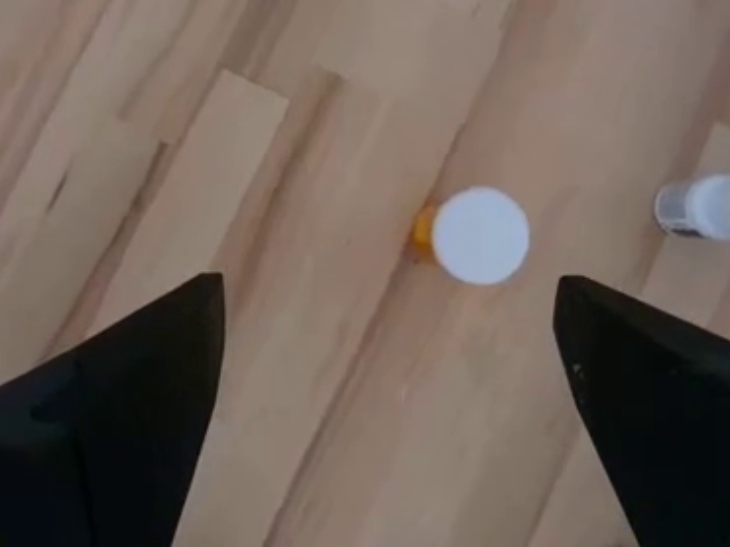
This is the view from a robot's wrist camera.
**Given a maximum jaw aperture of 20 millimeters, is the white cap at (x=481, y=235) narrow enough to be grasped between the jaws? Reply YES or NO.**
NO.

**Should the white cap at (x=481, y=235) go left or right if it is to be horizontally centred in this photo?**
left

